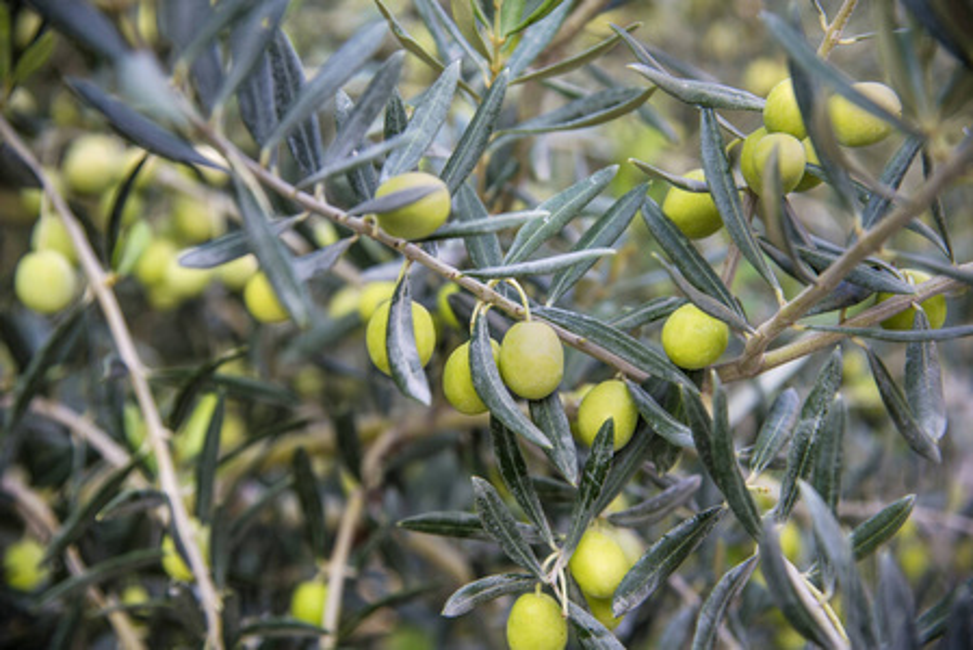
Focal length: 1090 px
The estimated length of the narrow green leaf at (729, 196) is 2 inches.
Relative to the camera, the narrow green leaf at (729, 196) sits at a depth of 12 inches.
